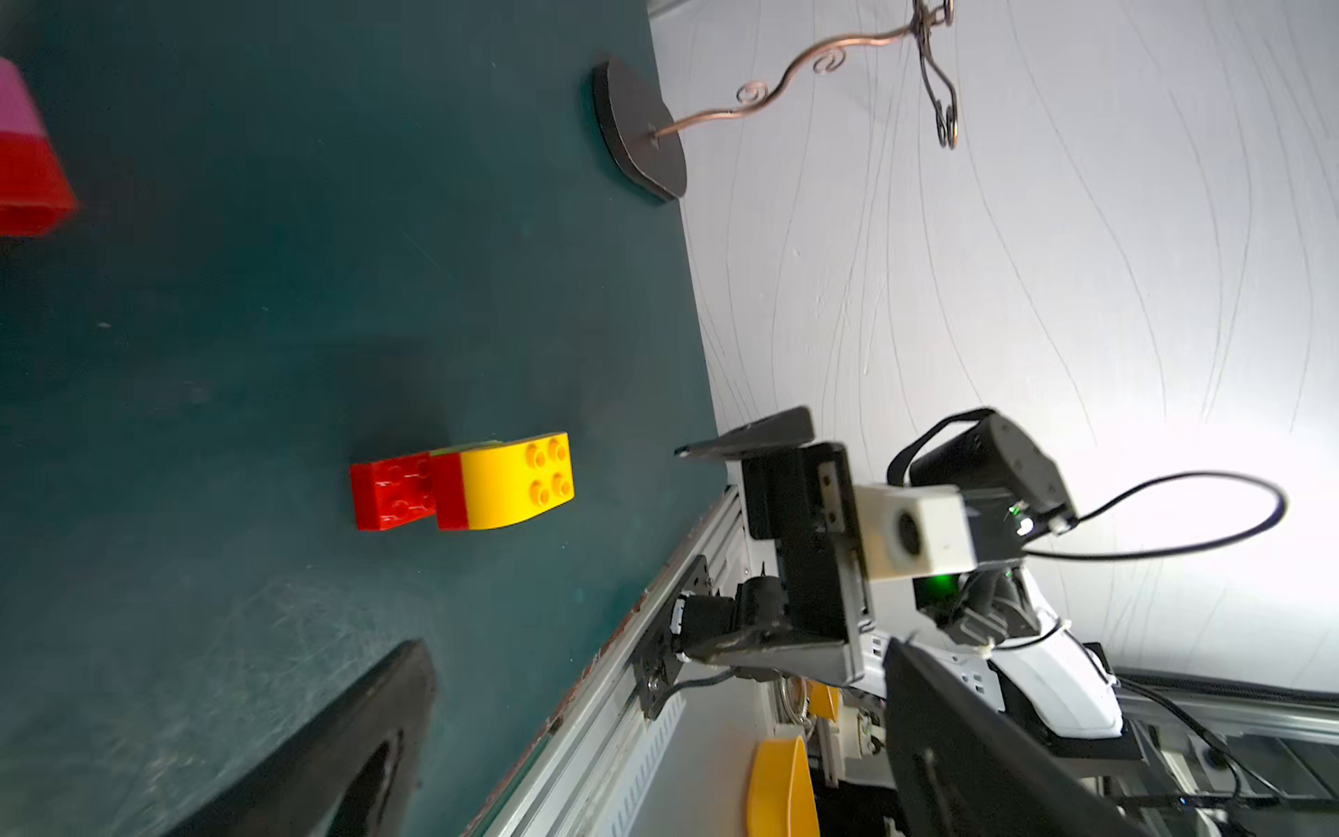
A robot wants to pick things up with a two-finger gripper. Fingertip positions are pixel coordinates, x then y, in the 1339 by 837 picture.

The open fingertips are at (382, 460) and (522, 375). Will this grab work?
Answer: No

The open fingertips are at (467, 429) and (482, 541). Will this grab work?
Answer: Yes

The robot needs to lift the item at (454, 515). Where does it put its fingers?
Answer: [[482, 421], [499, 538]]

